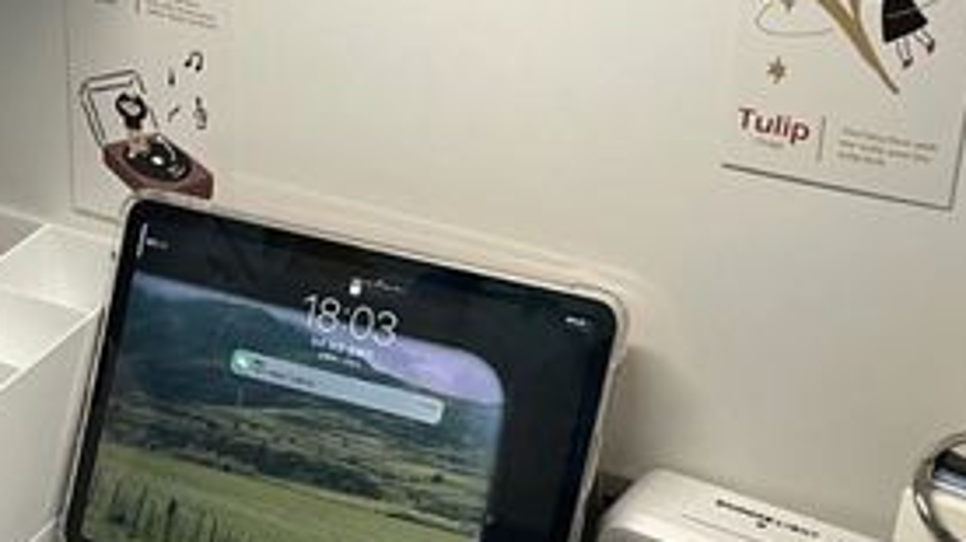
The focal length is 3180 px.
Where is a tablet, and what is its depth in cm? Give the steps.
Position in the image: (344, 452)
Opposite edges: (99, 354), (575, 536)
Size in the image = √((575 − 99)² + (536 − 354)²) = 510 px
Actual size ≈ 22.4 cm
Distance from the camera = focal length × actual size ÷ size in the image = 3180 × 22.4 ÷ 510 = 139.7 cm
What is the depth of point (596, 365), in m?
1.350
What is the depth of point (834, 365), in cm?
133.9
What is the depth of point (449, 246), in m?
1.416
